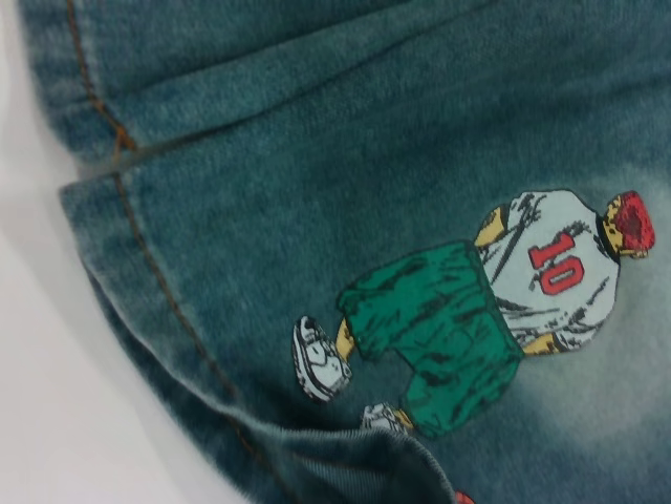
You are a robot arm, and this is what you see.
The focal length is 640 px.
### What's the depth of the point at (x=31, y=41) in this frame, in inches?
The camera is 6.8 in from the point at (x=31, y=41).

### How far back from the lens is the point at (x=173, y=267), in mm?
179 mm, roughly.

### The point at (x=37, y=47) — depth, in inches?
I'd estimate 6.8 in.

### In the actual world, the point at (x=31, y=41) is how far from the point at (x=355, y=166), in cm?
9.9 cm

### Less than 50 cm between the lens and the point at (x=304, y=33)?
yes

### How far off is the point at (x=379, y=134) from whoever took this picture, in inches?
8.2 in.

